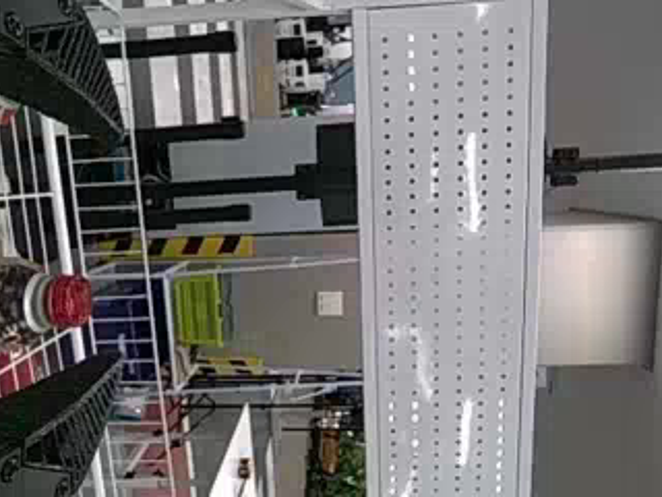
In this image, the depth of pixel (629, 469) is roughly 8 feet.
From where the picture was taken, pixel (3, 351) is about 1 foot away.
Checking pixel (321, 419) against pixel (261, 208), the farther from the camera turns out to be pixel (321, 419).
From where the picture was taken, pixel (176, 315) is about 6 feet away.
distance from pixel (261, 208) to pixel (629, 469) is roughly 7 feet
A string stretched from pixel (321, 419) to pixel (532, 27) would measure 16 feet.
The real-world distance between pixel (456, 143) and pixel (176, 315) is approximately 5 feet.
